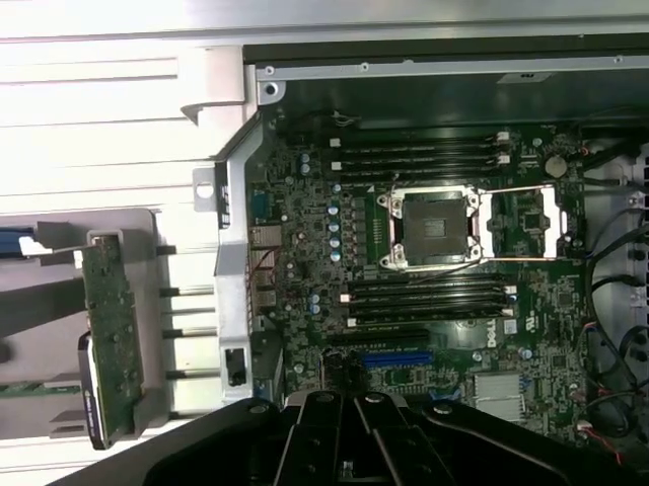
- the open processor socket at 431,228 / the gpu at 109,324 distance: 28cm
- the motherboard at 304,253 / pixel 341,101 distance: 14cm
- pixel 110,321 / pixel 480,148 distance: 34cm
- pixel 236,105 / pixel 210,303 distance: 22cm
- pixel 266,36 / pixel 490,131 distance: 22cm
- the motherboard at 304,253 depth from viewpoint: 36cm
